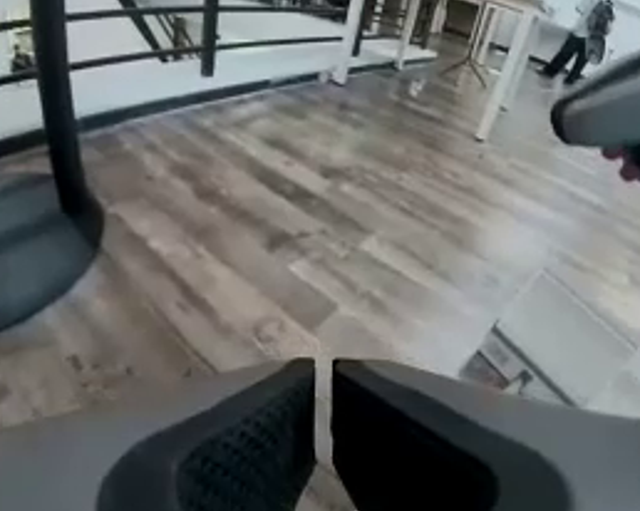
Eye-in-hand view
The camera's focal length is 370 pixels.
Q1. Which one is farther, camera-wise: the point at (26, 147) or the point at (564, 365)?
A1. the point at (26, 147)

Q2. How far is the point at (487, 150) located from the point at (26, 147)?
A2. roughly 193.8cm

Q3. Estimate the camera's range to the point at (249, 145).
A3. roughly 129.6cm

